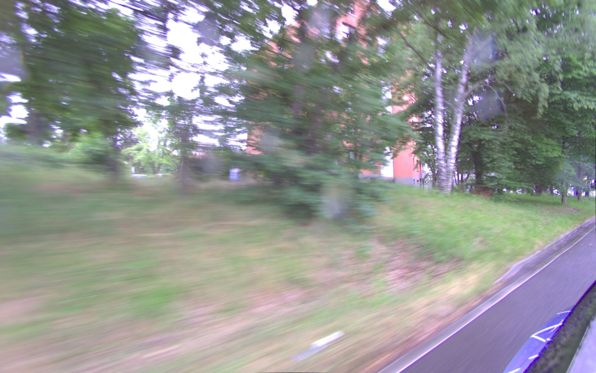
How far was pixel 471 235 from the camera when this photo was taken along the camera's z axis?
6.89 metres

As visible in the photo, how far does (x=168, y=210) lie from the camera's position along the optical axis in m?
5.44

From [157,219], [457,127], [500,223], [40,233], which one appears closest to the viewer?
[40,233]

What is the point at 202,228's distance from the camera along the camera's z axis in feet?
17.1

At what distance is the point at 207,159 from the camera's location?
616cm

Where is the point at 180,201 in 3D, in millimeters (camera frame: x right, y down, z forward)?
(-2095, 339, 5700)

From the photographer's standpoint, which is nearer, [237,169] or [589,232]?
[237,169]

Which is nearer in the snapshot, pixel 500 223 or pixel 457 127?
pixel 500 223

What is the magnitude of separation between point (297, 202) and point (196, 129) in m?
2.30

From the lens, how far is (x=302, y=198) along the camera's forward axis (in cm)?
623

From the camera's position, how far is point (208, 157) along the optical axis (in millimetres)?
6090

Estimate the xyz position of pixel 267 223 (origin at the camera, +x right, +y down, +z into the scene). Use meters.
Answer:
(-0.52, 0.77, 6.01)

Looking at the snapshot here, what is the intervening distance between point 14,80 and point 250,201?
5147 mm

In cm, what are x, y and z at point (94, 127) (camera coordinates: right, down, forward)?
(-532, -141, 820)

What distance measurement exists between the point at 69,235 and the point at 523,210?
596 inches

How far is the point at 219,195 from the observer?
20.1ft

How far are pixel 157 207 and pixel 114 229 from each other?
117 centimetres

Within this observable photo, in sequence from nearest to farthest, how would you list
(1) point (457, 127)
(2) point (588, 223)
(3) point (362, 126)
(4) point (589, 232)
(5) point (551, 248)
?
(3) point (362, 126), (5) point (551, 248), (4) point (589, 232), (2) point (588, 223), (1) point (457, 127)

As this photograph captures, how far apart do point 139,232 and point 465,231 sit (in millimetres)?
6888

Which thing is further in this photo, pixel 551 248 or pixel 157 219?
pixel 551 248

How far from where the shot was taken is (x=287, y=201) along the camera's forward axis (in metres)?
6.11

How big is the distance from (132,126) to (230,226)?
5.35m

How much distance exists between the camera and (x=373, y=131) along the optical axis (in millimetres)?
6854
